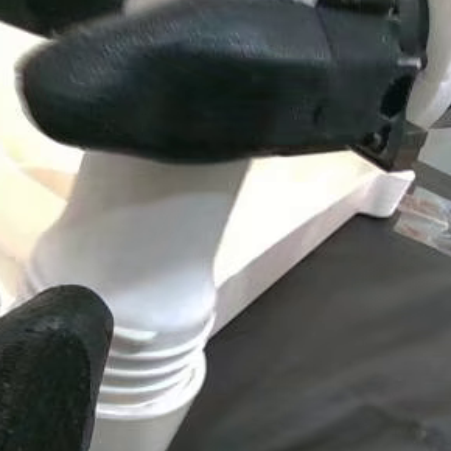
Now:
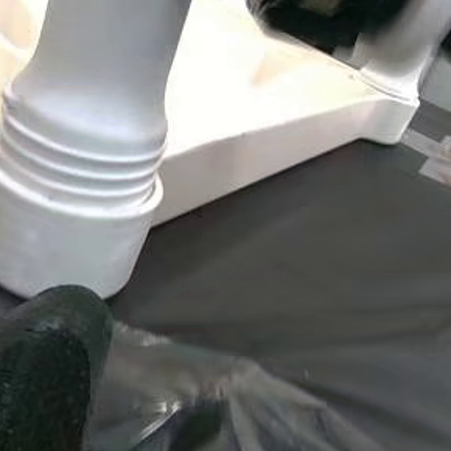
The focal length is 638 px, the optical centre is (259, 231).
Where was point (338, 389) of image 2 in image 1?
out of view
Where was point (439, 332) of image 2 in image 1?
[423, 417]
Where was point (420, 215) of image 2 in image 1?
[396, 280]
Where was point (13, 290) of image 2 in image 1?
out of view
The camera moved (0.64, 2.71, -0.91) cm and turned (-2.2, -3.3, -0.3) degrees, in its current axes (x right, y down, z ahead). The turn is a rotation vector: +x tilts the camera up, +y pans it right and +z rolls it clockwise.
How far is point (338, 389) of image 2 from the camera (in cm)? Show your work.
In image 1: out of view, so can't triangulate
Depth ≈ 23.1 cm
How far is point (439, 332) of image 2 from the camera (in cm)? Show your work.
In image 1: (423, 417)
Lens distortion: small
Corrected for the turn = (423, 417) rotated by (2.2, 3.3, 0.3) degrees = (460, 394)
Disparity in y = 394 - 332 = 62 px
Pixels from centre = 394 - 231 = 163 px
Depth = (focal length × move down - pixels from centre × move ahead) / disparity = (638 × 2.71 - 163 × (-0.91)) / 62 = (1728.98 - (-148.33)) / 62 = 1877.31 / 62 = 30.3 cm
